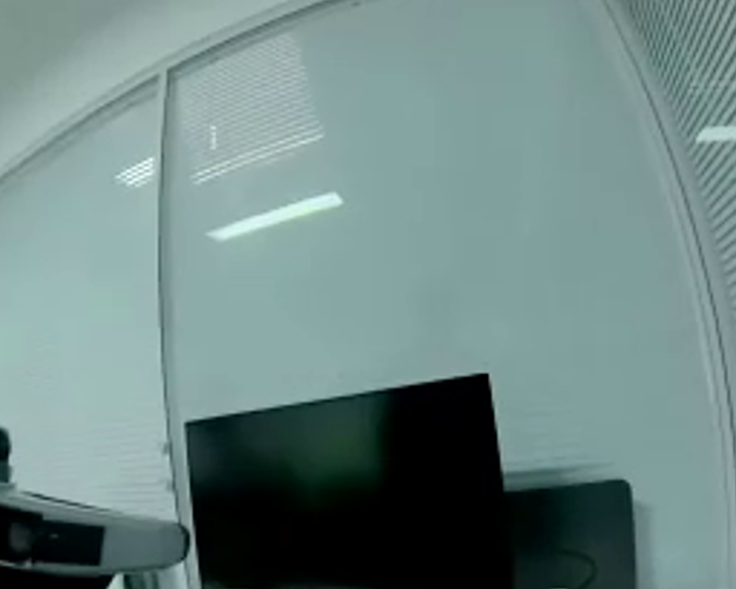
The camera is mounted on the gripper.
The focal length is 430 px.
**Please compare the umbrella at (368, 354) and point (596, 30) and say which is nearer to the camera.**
Not visible

**what's the real distance the monitor at (343, 495) to point (171, 87)**
Approximately 1.40 metres

**what is distance of point (7, 271) to the camera**
Approximately 1.48 metres

**i need the depth for point (142, 443)**
Approximately 1.06 metres

